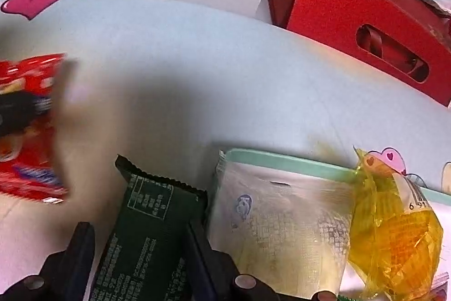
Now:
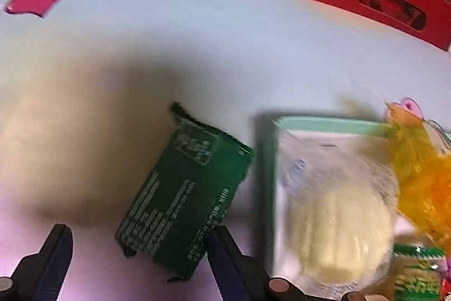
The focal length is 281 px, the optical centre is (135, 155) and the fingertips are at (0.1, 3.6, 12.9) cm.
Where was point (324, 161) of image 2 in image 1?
[270, 201]
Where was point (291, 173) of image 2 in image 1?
[231, 209]
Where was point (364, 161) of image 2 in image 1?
[317, 206]
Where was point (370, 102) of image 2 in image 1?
[347, 148]
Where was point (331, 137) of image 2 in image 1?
[286, 176]
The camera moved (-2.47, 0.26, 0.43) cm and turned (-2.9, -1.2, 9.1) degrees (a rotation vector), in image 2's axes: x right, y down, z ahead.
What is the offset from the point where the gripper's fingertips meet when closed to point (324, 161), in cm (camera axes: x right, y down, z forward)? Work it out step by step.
In image 1: (270, 201)
Lens distortion: too large to triangulate
Depth ~ 12.5 cm
Right of the camera ~ 10.1 cm
Down from the camera ~ 0.3 cm
Offset = (right, down, depth) - fingertips = (10.1, 0.3, 12.5) - (0.1, 3.6, 12.9) = (10.0, -3.3, -0.4) cm
Between the fingers? no
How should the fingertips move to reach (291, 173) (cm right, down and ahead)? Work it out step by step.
In image 1: (231, 209)
Lens distortion: too large to triangulate
Depth ~ 12.5 cm
Right of the camera ~ 7.8 cm
Down from the camera ~ 0.9 cm
Offset = (right, down, depth) - fingertips = (7.8, 0.9, 12.5) - (0.1, 3.6, 12.9) = (7.7, -2.7, -0.4) cm
Between the fingers? no
